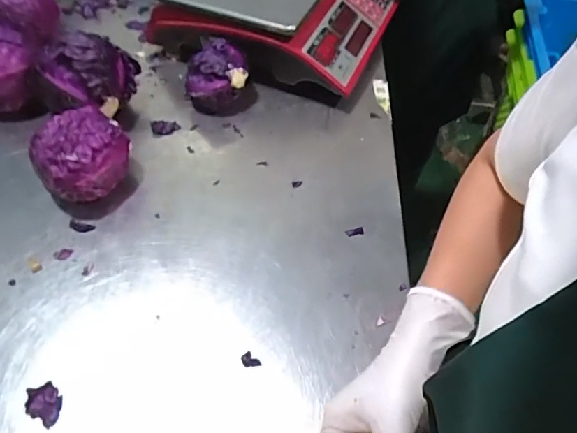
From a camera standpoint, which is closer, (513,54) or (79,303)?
(79,303)

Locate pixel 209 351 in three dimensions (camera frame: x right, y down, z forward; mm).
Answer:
(-76, 130, 459)

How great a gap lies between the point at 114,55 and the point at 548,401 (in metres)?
0.55

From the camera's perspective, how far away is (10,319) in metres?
0.47

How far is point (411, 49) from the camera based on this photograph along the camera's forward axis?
0.94 m

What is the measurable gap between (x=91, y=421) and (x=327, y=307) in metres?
0.24

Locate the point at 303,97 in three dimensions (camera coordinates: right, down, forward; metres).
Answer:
(0.021, -0.169, 0.676)

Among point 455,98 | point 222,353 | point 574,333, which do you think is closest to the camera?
point 574,333

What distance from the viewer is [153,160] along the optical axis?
23.35 inches

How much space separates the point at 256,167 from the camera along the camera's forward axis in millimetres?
599

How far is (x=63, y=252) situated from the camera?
51.0 cm

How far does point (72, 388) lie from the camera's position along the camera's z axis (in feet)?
1.43

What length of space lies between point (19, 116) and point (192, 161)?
0.774 ft

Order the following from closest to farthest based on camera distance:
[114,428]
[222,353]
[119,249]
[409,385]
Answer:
1. [409,385]
2. [114,428]
3. [222,353]
4. [119,249]

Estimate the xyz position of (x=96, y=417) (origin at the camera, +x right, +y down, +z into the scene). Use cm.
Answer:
(-16.9, 17.7, 41.9)

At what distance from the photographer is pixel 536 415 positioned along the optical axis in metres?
0.20

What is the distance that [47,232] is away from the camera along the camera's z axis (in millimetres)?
526

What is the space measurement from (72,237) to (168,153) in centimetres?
15.5

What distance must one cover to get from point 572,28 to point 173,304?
2.522 ft

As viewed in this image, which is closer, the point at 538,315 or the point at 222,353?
the point at 538,315

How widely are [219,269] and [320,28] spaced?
38.2cm

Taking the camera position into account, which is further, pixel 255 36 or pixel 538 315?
pixel 255 36

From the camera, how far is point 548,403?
0.20 m
